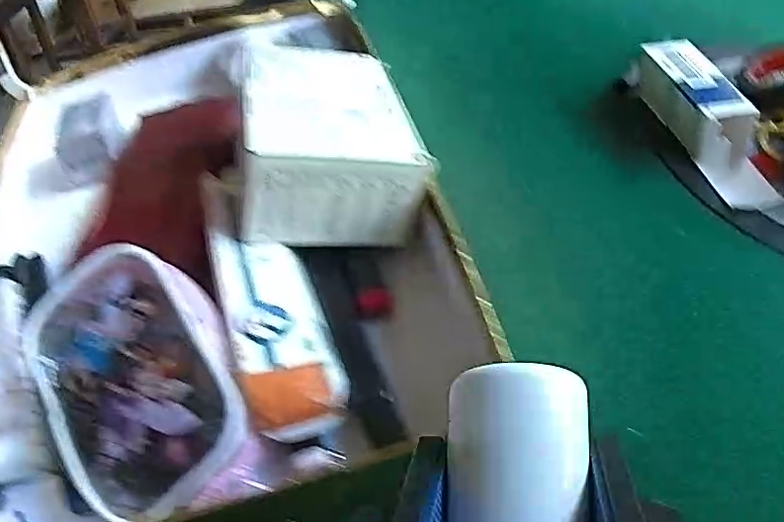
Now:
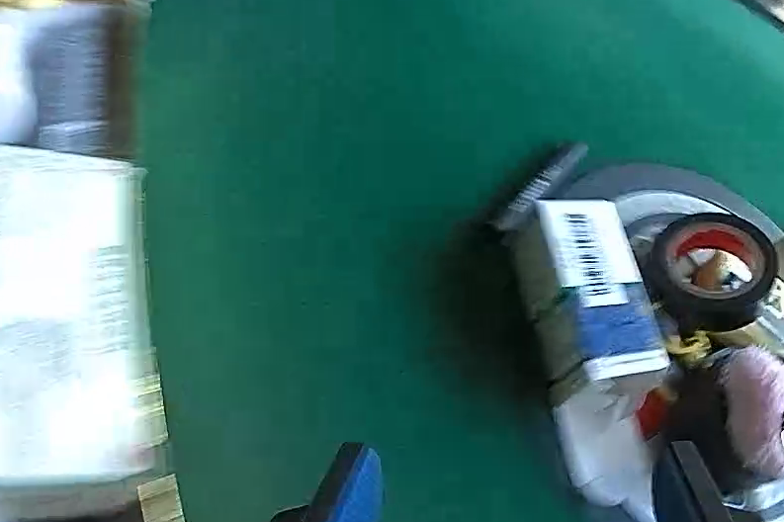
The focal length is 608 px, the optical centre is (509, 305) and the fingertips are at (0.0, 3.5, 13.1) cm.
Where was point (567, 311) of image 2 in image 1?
[678, 94]
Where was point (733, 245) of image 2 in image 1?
out of view
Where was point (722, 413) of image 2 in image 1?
out of view
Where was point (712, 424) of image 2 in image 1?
out of view
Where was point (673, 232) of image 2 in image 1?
[750, 62]
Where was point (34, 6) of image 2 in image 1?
[270, 22]
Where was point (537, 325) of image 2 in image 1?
[669, 126]
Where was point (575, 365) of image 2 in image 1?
[695, 124]
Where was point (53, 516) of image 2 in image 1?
[351, 238]
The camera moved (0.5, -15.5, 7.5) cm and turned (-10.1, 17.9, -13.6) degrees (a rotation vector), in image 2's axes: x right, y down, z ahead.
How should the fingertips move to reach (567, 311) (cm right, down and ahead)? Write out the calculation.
In image 1: (678, 94)
Lens distortion: significant, but it mostly cancels in the depth
Without the rotation = (678, 94) rotated by (10.1, -17.9, 13.6) degrees = (549, 5)
Shift in y = 5 - 311 = -306 px
Pixels from centre = 5 - 305 = -300 px
Depth = (focal length × move down - pixels from centre × move ahead) / shift = (608 × (-15.5) - (-300) × 7.5) / (-306) = (-9424 - (-2250)) / (-306) = -7174 / (-306) = 23.4 cm
Right of the camera = (x - centre x) × depth / focal length = (567 - 509) × 23.4 / 608 = 2.2 cm
Down from the camera = (y - centre y) × depth / focal length = (311 - 305) × 23.4 / 608 = 0.2 cm
From the fingertips = (right, down, depth) - fingertips = (2.2, 0.2, 23.4) - (0.0, 3.5, 13.1) = (2.2, -3.3, 10.3) cm
Would the fingertips close on that exact spot? no
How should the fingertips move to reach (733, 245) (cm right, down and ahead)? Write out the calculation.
In image 1: out of view, so can't triangulate
Depth by eye ≈ 27.6 cm
Right of the camera ≈ 10.7 cm
Down from the camera ≈ -2.9 cm
From the fingertips = (right, down, depth) - fingertips = (10.7, -2.9, 27.6) - (0.0, 3.5, 13.1) = (10.7, -6.4, 14.5) cm
Would the fingertips close on that exact spot? no
